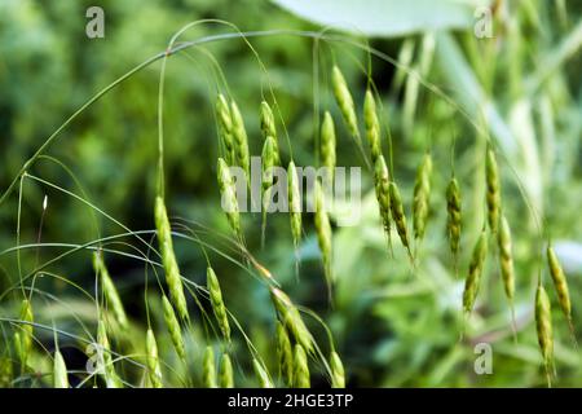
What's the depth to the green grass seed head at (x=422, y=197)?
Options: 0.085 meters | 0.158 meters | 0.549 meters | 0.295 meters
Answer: 0.295 meters
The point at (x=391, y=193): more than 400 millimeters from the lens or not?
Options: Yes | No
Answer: No
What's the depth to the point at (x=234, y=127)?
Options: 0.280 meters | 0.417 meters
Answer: 0.280 meters
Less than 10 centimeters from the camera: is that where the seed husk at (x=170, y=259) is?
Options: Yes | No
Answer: No
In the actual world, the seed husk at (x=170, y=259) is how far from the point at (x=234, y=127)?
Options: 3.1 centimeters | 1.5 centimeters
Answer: 3.1 centimeters
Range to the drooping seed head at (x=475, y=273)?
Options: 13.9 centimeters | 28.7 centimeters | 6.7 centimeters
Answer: 28.7 centimeters
